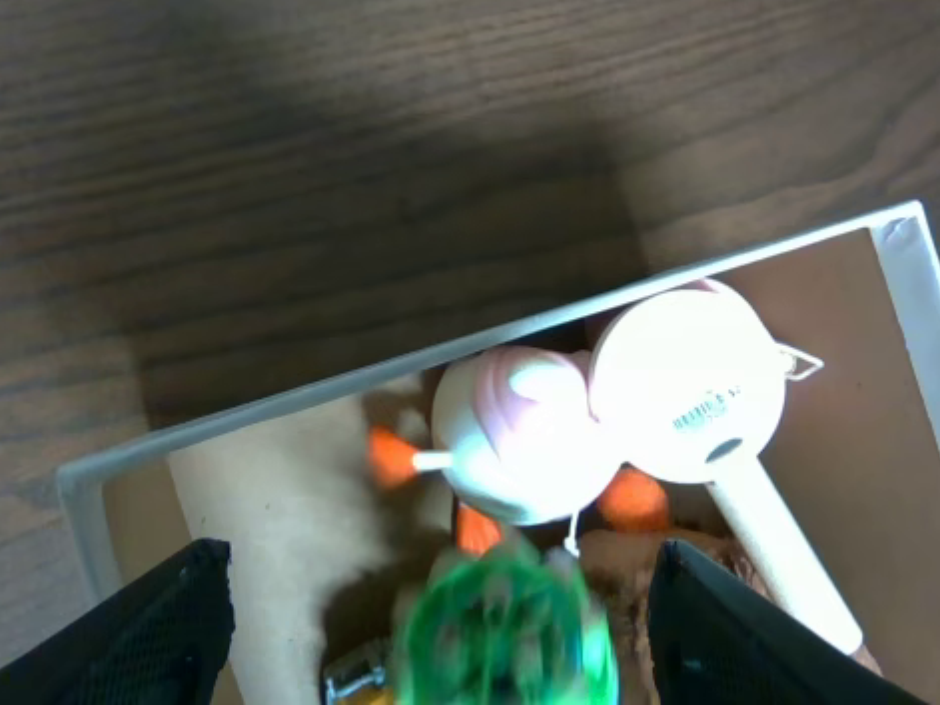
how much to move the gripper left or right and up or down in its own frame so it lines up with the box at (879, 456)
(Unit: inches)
Aligning the claw with the box at (879, 456) in gripper coordinates takes 4.6 in right and 1.1 in down.
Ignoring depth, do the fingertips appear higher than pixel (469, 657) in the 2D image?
Yes.
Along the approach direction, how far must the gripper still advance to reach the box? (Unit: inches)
The approach depth from the fingertips to the box is about 2.6 in.
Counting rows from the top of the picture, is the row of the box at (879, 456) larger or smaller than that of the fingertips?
The row number is smaller for the box at (879, 456).
